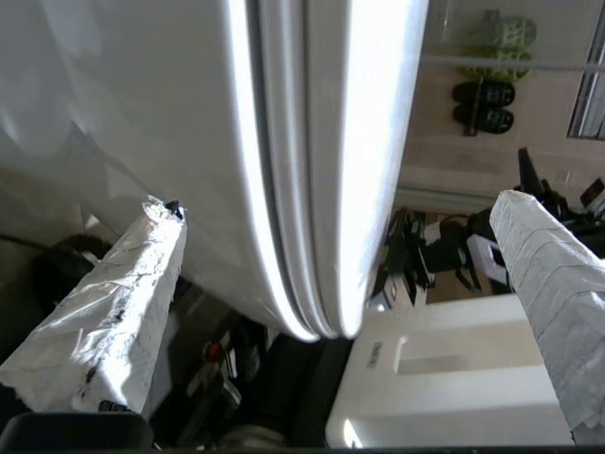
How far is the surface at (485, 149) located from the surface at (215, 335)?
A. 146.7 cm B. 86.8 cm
A.
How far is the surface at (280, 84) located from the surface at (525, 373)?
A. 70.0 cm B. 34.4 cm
B.
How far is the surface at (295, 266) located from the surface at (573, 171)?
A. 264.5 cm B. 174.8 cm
B.
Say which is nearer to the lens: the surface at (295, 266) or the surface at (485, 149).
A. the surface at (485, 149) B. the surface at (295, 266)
B.
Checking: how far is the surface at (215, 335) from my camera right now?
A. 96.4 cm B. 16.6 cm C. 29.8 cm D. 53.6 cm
D.
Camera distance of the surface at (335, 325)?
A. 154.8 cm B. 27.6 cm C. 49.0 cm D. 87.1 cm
B.
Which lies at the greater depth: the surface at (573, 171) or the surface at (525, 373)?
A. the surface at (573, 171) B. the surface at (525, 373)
A.
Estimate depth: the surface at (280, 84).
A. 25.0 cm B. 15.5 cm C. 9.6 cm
B.
